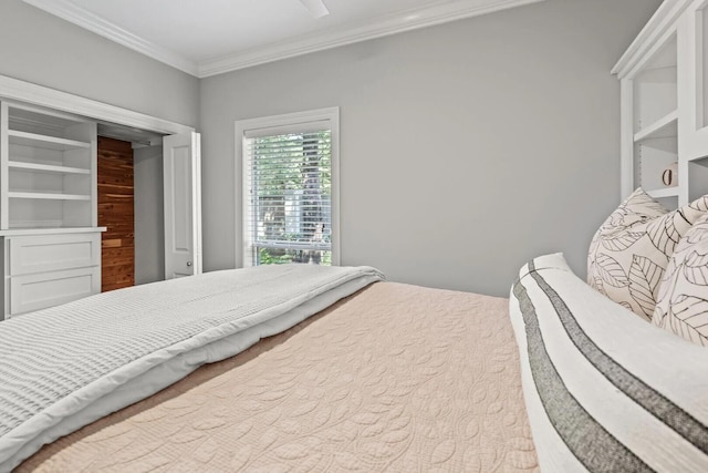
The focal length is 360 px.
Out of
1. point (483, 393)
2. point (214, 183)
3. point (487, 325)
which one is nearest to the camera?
point (483, 393)

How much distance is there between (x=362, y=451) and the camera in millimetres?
575

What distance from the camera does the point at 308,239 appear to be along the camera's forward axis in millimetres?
3232

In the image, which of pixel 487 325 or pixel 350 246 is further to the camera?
pixel 350 246

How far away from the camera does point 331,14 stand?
2.72m

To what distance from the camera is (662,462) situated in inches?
12.9

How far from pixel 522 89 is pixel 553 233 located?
1.00 metres

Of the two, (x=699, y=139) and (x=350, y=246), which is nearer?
(x=699, y=139)

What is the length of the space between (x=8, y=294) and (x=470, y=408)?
315cm

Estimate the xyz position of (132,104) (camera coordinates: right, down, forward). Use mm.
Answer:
(-1870, -1110, 3018)

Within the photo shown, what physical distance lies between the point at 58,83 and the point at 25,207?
3.91 ft

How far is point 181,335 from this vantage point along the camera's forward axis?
874mm

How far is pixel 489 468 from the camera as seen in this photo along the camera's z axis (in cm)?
53

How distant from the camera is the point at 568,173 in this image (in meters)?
2.34

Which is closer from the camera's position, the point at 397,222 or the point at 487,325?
the point at 487,325

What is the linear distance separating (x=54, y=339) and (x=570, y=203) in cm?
263

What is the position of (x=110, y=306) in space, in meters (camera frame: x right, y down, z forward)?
(-0.77, 0.22, 1.13)

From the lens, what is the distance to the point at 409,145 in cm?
275

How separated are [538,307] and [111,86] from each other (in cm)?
341

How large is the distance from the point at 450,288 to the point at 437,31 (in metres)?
1.90

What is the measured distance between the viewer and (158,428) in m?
0.64

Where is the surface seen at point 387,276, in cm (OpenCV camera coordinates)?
(27, 32, 284)

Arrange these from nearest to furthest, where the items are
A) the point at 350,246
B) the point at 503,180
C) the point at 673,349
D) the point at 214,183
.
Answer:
the point at 673,349 → the point at 503,180 → the point at 350,246 → the point at 214,183
